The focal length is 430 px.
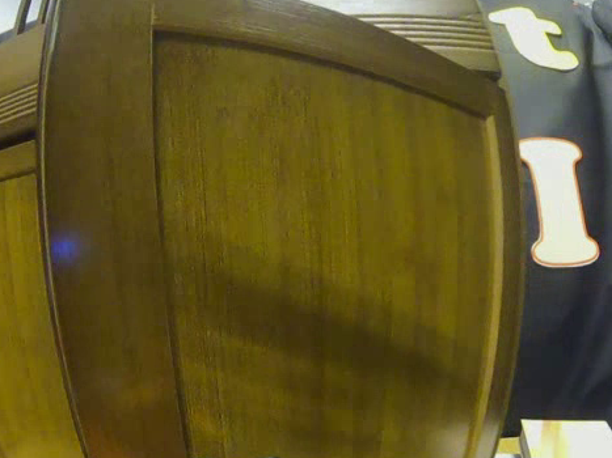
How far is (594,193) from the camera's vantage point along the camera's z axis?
2.152 ft

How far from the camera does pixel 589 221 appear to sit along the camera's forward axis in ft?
2.18

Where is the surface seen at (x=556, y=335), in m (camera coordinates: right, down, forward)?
(0.494, 0.197, 0.688)

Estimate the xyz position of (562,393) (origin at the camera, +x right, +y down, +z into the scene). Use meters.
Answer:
(0.539, 0.331, 0.676)

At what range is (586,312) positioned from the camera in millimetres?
677

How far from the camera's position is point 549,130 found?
0.66 metres

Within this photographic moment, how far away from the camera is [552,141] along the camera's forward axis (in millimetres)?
666

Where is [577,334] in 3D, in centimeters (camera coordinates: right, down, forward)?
(54.4, 19.2, 68.0)

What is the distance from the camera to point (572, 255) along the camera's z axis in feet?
2.22

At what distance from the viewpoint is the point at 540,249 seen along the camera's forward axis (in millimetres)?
687

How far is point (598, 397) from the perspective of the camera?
0.66 metres

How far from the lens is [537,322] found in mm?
693
